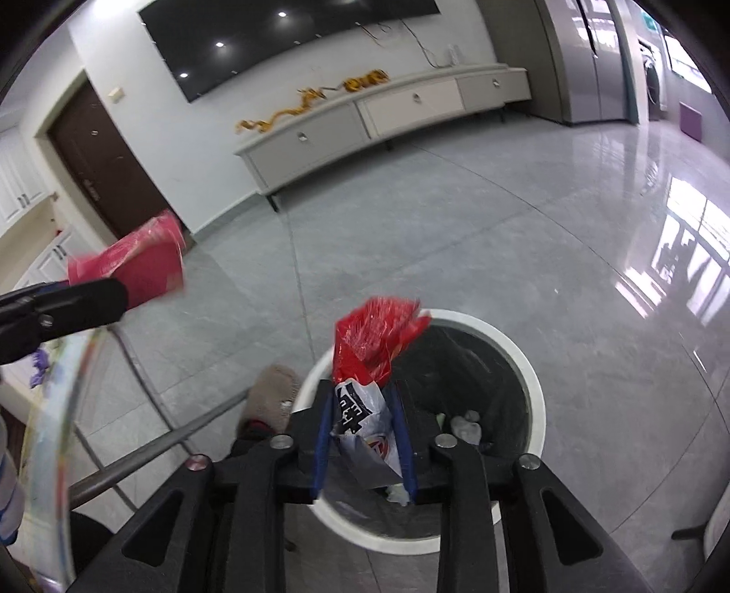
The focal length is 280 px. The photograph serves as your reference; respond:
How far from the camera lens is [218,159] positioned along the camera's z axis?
1317 mm

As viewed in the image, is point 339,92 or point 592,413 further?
point 339,92

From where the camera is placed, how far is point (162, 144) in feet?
3.659

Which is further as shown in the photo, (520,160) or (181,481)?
(520,160)

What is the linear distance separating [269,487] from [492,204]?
3.242 ft

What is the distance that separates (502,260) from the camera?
0.658 m

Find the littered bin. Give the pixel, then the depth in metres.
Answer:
[539,392], 0.212 metres

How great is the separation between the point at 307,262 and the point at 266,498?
3.091 ft

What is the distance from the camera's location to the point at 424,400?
0.389 m

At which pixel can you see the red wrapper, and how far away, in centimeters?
(374,337), 12.9 centimeters

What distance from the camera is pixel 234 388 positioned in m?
0.709

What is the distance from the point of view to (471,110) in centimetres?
121.0

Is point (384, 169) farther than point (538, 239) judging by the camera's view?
Yes

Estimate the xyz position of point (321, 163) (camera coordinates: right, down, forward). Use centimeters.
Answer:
(-19.6, -79.4, 127.8)

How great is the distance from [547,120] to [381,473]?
2137 millimetres

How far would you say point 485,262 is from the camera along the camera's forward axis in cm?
67.2

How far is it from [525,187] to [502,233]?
1.051ft

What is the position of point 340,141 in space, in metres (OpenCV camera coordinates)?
(-0.101, -0.892, 1.221)

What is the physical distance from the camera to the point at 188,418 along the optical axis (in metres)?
0.702
